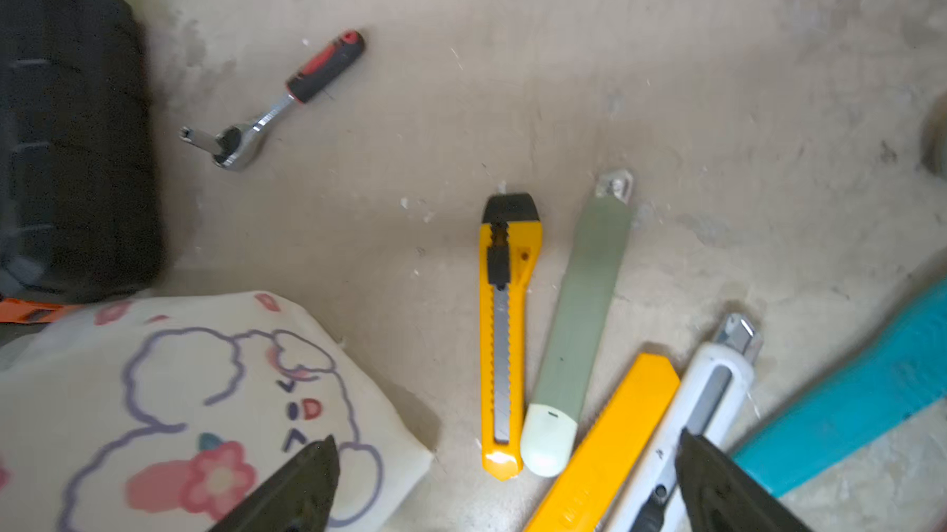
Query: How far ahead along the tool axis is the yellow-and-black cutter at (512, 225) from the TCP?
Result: Approx. 13.8 centimetres
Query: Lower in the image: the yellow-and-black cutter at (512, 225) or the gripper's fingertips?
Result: The gripper's fingertips
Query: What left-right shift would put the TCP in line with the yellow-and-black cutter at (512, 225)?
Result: 0.3 centimetres right
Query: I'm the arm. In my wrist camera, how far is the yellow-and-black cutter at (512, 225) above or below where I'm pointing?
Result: 0.9 centimetres up
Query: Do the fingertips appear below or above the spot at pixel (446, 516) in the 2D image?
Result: Above
